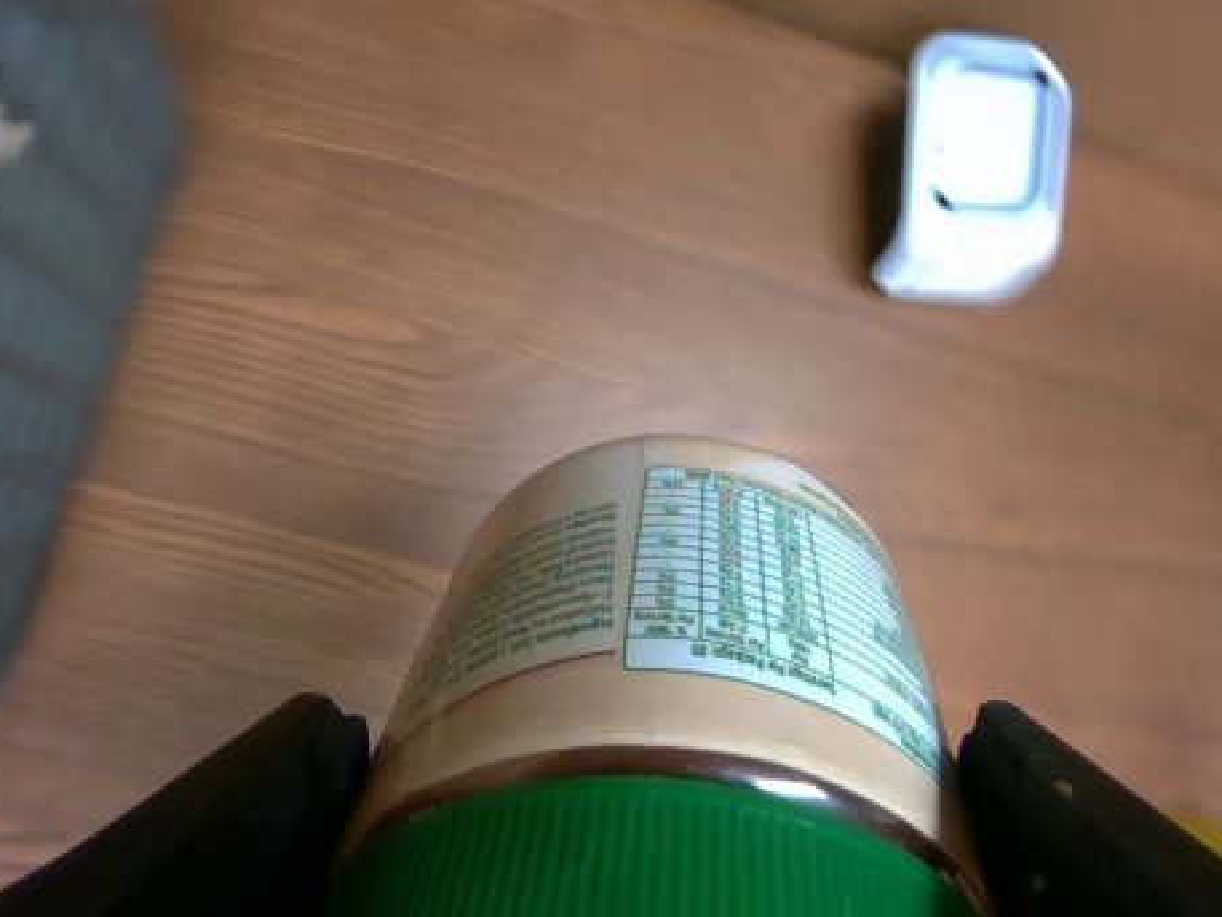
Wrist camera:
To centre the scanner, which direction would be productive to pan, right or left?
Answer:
right
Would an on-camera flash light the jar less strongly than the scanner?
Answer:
no
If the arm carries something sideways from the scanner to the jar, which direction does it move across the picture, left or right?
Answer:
left
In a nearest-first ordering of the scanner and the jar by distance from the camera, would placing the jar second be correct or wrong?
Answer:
wrong
